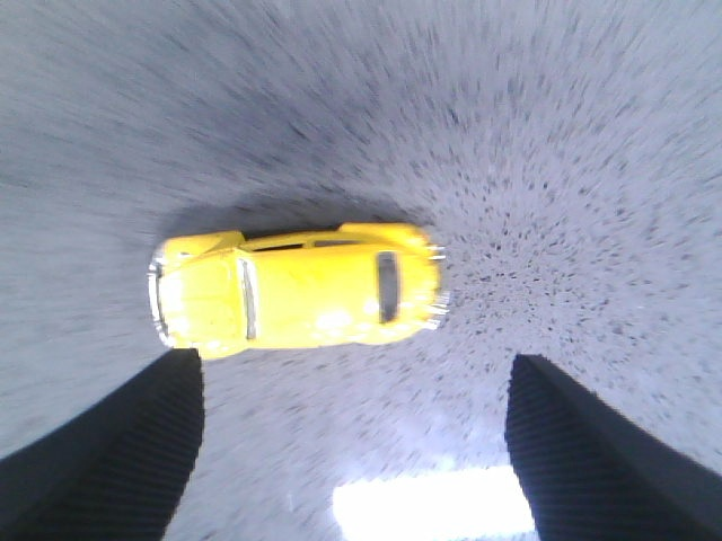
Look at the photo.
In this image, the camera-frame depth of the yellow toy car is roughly 20 centimetres.
